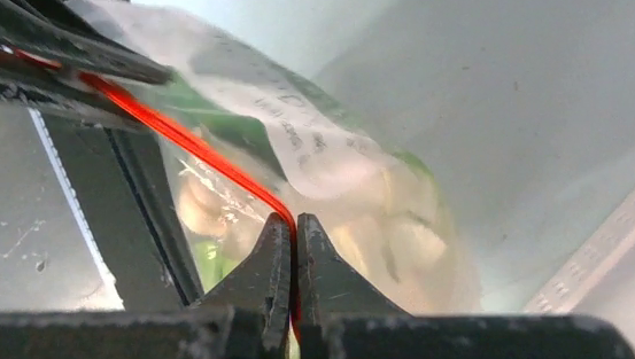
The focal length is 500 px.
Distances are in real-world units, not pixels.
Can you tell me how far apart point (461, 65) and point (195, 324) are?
1.190ft

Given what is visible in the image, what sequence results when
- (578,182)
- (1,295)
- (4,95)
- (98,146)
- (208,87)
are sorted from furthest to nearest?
(1,295) → (98,146) → (578,182) → (208,87) → (4,95)

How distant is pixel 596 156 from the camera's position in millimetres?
345

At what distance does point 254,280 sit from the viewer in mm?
91

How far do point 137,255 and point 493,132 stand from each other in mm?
315

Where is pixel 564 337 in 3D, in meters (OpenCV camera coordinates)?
(0.017, 0.011, 0.035)

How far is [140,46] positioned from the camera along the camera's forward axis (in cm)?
17.3

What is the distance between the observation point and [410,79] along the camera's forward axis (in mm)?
375

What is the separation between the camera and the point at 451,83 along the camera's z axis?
36.8cm

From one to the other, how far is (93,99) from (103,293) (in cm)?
34.8

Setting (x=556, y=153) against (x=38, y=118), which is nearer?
(x=556, y=153)

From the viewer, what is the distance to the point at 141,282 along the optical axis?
43.5 centimetres

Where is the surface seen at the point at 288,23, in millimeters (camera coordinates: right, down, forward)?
(-24, -128, 399)

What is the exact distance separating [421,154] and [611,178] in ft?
0.42

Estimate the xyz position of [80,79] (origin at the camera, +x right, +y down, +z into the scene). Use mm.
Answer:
(-73, -31, 149)

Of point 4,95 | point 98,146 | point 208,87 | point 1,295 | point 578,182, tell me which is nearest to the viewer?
point 4,95

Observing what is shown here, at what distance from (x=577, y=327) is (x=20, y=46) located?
149 millimetres

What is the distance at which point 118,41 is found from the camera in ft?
0.57

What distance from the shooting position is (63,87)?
0.475ft

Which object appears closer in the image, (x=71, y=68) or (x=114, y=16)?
(x=71, y=68)

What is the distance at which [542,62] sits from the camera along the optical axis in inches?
13.84

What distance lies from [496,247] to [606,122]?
114mm
